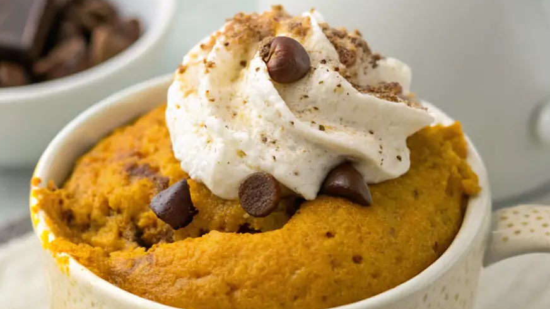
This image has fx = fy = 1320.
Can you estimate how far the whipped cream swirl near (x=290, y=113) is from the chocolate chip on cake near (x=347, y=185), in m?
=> 0.018 metres.
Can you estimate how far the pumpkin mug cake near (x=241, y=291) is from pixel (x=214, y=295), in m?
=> 0.005 metres.
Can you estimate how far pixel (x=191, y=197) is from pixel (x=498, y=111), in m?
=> 0.125 metres.
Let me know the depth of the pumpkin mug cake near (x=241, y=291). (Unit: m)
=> 0.245 metres.
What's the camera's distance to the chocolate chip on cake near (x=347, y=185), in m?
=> 0.252 metres.
